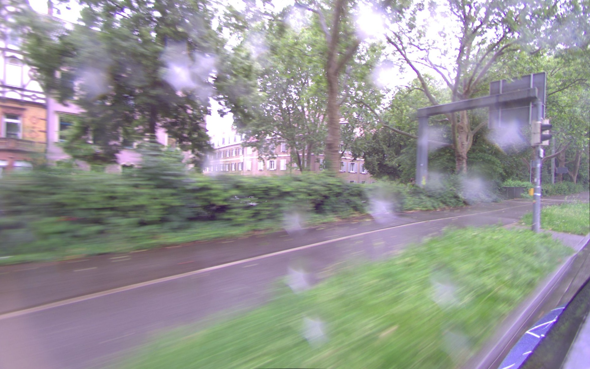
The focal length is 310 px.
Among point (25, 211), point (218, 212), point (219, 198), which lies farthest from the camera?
point (218, 212)

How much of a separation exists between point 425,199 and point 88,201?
1328cm

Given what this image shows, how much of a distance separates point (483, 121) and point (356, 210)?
46.9 feet

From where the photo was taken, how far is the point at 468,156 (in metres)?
19.7

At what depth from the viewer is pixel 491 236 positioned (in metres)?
6.14

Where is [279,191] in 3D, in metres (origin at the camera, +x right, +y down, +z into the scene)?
(-0.30, 0.25, 7.68)

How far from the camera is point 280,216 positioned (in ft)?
25.4

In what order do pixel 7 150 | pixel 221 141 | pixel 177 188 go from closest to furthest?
1. pixel 177 188
2. pixel 7 150
3. pixel 221 141

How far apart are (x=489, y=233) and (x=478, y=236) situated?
0.67 feet

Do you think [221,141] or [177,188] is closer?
[177,188]

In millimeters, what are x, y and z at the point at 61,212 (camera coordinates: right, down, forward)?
(-3724, 497, 4946)

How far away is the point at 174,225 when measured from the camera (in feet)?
20.2

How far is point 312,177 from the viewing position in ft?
29.7

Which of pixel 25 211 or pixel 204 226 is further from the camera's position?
pixel 204 226

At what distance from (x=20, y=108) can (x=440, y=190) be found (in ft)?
96.2

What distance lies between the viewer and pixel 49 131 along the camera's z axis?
80.3ft

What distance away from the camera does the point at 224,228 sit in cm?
669

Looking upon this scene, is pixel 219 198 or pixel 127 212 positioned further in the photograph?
pixel 219 198

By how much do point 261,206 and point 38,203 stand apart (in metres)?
4.26

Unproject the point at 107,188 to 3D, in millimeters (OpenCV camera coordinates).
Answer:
(-3171, 124, 5254)

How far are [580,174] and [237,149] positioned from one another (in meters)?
63.8

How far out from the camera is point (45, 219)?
467 cm

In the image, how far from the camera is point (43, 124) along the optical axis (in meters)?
24.0
